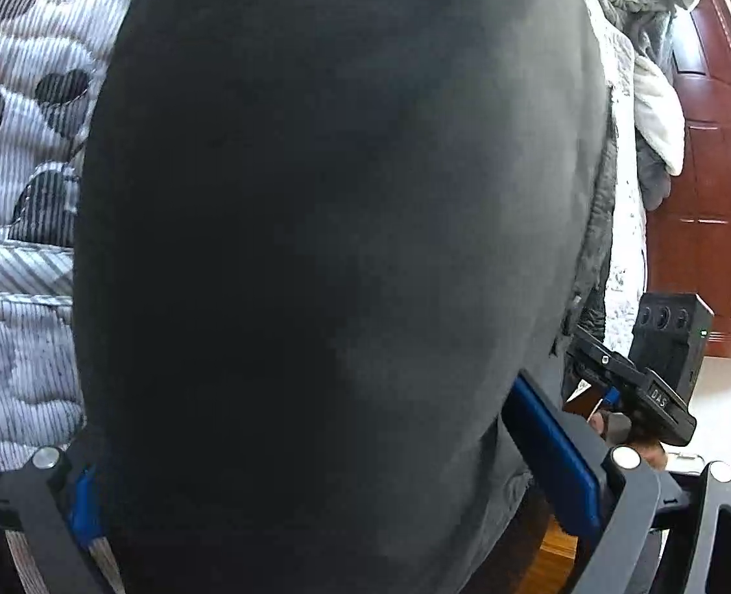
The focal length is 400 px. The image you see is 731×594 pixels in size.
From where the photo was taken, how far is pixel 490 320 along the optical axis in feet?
0.221

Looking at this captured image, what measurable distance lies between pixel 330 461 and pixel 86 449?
0.055 metres

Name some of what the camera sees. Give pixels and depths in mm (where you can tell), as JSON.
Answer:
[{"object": "black pants", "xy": [336, 229], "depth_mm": 54}, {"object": "red-brown wooden door", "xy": [719, 203]}]

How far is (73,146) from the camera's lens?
80mm

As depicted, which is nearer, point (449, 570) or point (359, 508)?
point (359, 508)

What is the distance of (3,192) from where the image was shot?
0.223 ft

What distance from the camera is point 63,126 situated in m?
0.077

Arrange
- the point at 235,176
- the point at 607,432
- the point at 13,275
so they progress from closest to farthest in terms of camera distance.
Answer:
the point at 235,176 < the point at 13,275 < the point at 607,432

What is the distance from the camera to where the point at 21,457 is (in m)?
0.074

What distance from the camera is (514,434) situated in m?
0.101

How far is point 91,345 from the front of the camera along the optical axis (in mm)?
61

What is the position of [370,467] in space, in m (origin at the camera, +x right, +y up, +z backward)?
(0.001, -0.029, -0.065)

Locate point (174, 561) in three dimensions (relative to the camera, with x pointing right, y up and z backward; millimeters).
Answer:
(-38, -56, -62)

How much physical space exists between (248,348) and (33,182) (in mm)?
81

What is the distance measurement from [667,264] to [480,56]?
4.796ft

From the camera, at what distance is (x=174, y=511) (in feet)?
0.199

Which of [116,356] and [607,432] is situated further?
[607,432]

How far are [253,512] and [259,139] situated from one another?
0.062 metres
